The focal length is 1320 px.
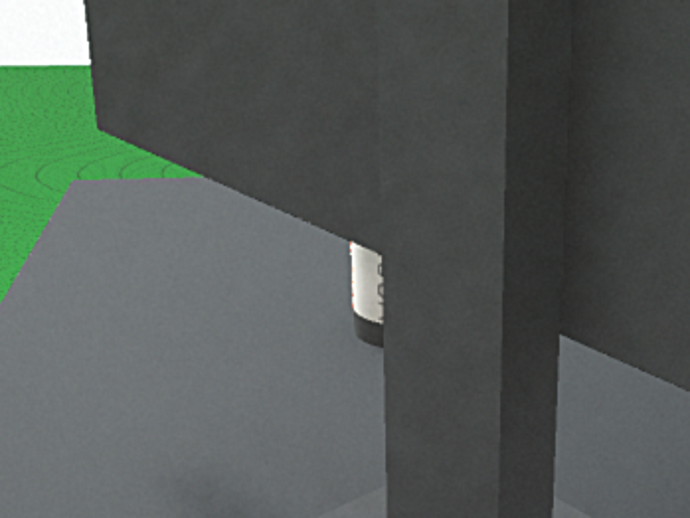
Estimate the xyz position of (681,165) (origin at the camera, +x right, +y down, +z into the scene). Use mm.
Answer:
(90, -25, 347)

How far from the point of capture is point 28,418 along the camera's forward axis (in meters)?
0.661

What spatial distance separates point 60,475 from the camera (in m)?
0.610

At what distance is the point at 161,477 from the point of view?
60.5 centimetres

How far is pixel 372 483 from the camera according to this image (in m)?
0.594

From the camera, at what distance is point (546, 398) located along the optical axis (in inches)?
15.95

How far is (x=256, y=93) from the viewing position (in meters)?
0.503

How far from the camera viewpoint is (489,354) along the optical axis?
1.279 ft

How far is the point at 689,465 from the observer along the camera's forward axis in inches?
23.54

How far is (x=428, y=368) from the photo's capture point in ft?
1.365
